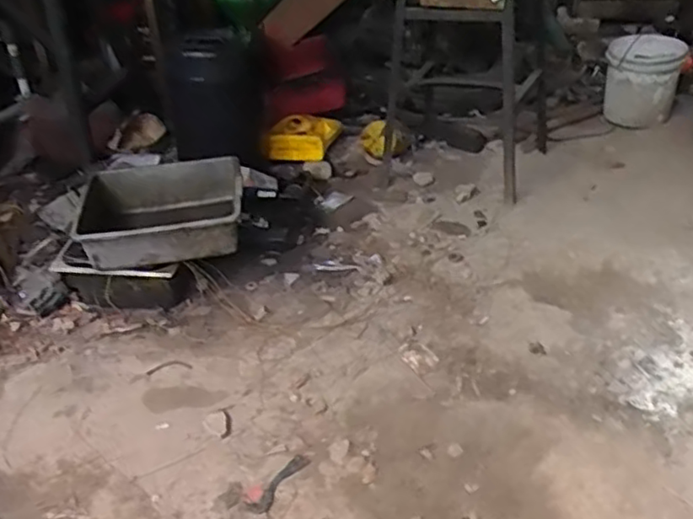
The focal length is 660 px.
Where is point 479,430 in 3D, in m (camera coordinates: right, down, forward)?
(0.259, 0.333, 1.289)

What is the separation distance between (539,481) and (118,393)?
2.937ft

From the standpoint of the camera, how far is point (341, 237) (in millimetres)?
1922

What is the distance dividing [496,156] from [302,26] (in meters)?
1.003

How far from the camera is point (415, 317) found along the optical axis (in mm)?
1623

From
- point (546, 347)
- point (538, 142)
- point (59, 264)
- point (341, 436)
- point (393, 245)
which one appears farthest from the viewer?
point (538, 142)

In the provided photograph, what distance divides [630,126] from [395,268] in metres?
1.211

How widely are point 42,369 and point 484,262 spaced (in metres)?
1.137

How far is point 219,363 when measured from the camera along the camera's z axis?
1.535 metres

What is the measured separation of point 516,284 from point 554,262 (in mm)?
136

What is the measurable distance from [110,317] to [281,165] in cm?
89.0

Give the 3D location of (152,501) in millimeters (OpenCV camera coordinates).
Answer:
(-353, 440, 1199)

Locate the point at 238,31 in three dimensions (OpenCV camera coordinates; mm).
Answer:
(-311, -655, 1895)

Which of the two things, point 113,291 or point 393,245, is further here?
point 393,245

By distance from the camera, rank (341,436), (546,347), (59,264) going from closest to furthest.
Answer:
(341,436)
(546,347)
(59,264)

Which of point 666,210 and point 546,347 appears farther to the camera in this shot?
point 666,210

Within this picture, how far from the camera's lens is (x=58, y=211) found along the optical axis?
194.4cm

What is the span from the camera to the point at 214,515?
1173mm

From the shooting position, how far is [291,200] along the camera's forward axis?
2.055m

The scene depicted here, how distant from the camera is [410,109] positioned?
2.371 meters

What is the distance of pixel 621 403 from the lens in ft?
4.284

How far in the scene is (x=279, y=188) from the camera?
2.050 m

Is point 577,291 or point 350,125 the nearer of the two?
point 577,291
